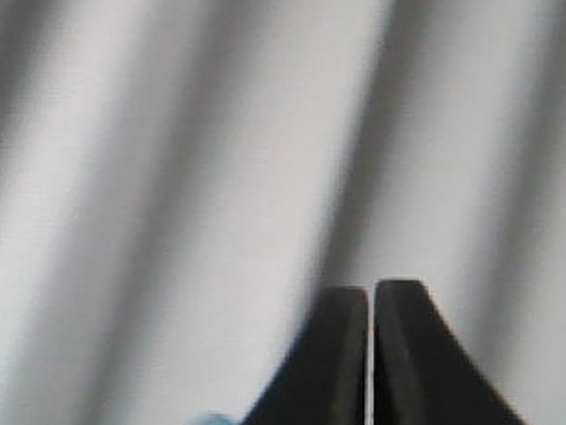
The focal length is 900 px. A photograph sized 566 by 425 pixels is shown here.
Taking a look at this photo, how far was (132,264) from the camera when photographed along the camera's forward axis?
61.2 cm

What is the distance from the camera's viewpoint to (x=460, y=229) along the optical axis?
67.0 centimetres

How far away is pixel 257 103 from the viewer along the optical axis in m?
0.62

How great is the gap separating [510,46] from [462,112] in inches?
2.47

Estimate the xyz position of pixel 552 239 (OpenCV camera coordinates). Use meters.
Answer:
(0.212, 0.022, 0.696)

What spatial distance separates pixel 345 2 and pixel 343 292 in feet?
1.73

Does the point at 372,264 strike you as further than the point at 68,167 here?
Yes

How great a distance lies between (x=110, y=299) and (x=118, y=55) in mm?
161

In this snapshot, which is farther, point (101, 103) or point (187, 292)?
point (187, 292)

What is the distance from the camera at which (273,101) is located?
2.022 feet

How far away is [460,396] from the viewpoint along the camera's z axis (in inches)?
3.35

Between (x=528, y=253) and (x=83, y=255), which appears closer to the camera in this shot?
(x=83, y=255)

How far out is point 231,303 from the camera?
623mm

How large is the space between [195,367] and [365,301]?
522 mm

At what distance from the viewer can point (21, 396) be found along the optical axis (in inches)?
21.90

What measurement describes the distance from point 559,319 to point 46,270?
0.39 m

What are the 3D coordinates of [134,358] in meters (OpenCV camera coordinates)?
(-0.095, 0.094, 0.617)

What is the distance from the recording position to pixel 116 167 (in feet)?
1.88

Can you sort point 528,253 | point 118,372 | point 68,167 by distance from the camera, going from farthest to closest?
point 528,253, point 118,372, point 68,167

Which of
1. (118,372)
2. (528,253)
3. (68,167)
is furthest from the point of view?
(528,253)

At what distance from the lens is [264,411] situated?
0.283ft

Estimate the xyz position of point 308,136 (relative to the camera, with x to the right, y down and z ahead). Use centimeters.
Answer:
(1.7, -5.2, 62.0)

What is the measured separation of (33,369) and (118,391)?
0.244 ft
